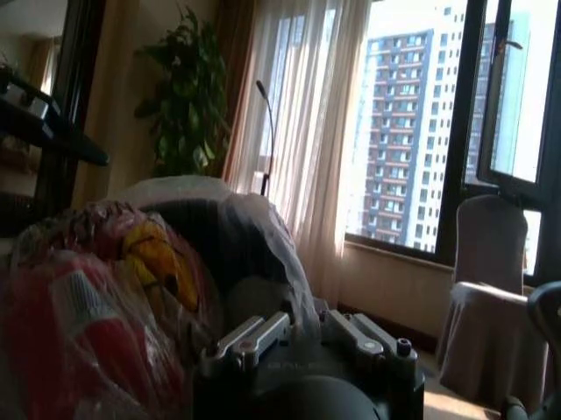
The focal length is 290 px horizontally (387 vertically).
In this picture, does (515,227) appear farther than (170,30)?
No

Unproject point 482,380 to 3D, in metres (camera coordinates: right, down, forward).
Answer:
(0.968, 0.599, 1.374)

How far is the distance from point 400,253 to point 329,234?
0.548m

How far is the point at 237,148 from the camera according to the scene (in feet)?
9.591

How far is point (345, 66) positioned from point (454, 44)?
85.1 cm

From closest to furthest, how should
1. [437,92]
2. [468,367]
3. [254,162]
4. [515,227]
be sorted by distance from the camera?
[468,367] < [515,227] < [437,92] < [254,162]

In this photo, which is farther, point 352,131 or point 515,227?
point 352,131

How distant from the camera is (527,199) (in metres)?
1.907

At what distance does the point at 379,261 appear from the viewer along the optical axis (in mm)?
2163

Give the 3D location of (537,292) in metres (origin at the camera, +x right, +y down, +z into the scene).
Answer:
(1.021, 0.231, 1.136)

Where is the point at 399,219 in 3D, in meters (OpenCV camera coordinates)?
(0.943, 0.020, 2.310)

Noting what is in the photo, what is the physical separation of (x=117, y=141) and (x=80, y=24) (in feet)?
3.004

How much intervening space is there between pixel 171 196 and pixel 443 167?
93.83 inches

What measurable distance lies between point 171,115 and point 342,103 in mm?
1392

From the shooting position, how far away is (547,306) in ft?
3.578

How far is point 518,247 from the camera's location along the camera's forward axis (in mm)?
1751

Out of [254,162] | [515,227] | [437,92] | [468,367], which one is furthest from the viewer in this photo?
[254,162]

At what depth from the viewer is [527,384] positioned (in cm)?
131.1

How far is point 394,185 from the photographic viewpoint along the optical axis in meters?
2.356

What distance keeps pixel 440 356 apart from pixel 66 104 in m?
3.170

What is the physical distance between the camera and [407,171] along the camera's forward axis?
232.4 cm

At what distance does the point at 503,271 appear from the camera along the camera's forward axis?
174.0 cm
